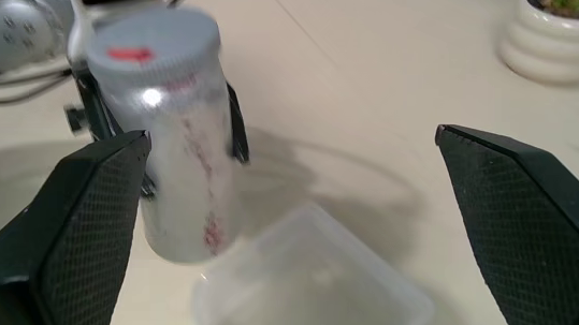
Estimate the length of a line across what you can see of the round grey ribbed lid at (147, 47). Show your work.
True span ≈ 5.2 cm
Edge pixels: (88, 65), (217, 27)
Span in the image = sqrt((217 - 88)^2 + (65 - 27)^2) = 134 px
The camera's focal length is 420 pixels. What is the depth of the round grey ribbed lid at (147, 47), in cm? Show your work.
Distance from the camera = focal length * true span / span in the image = 420 * 5.2 / 134 = 16.3 cm
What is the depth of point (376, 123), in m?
0.408
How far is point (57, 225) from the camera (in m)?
0.061
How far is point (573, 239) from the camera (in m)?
0.060
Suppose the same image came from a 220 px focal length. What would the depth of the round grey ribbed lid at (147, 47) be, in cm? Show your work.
Distance from the camera = focal length * true span / span in the image = 220 * 5.2 / 134 = 8.5 cm
